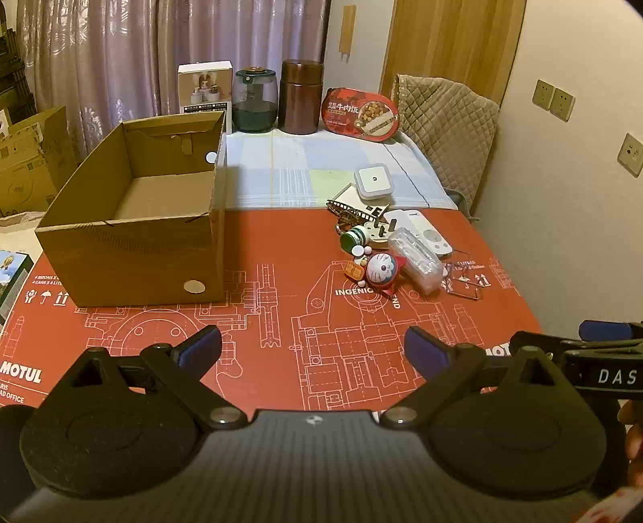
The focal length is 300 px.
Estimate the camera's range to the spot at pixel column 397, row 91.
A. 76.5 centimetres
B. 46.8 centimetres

A

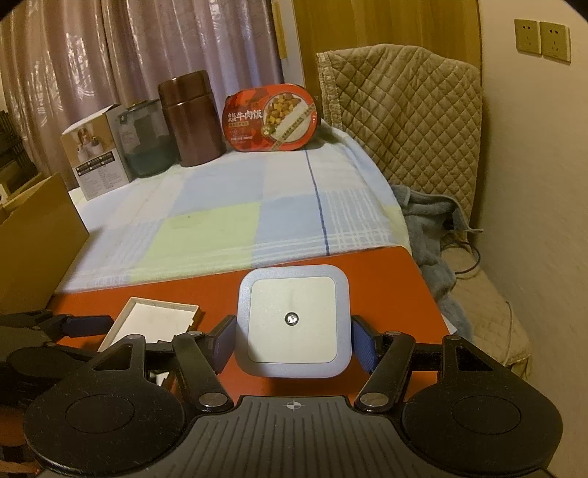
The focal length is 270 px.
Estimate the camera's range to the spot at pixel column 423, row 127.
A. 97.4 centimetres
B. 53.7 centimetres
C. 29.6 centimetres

B

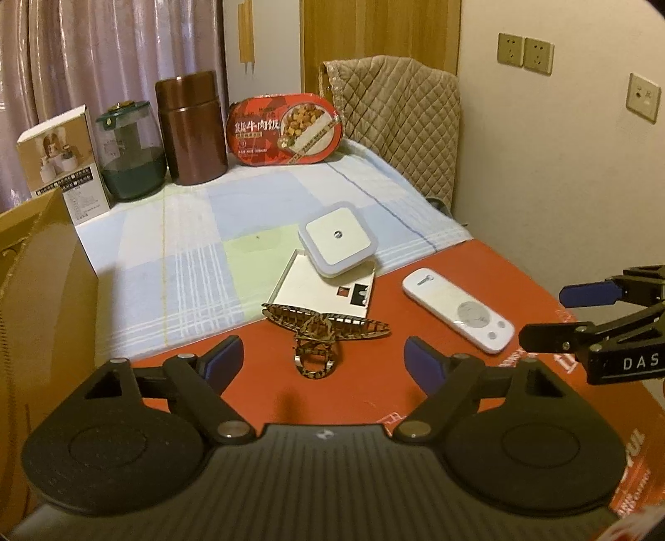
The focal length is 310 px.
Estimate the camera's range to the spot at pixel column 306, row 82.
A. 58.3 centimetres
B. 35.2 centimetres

A

